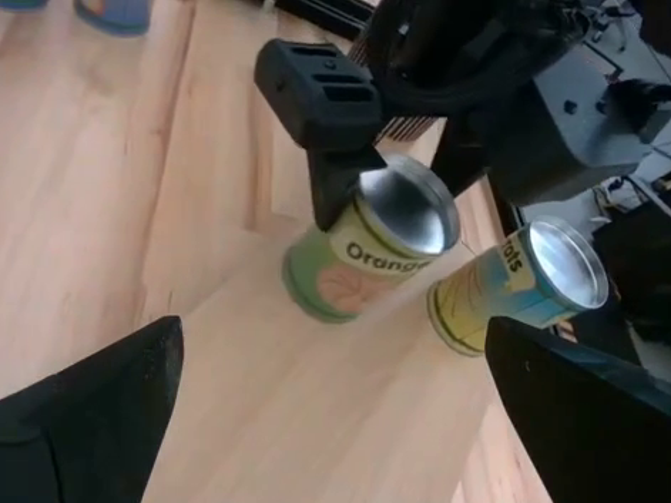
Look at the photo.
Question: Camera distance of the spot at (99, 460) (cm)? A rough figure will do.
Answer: around 7 cm

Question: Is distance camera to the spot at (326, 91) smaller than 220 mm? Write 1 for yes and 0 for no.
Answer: 1

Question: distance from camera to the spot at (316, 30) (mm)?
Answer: around 569 mm

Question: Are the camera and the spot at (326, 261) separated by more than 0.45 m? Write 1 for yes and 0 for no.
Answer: 0

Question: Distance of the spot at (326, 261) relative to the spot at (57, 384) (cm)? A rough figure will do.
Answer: around 21 cm

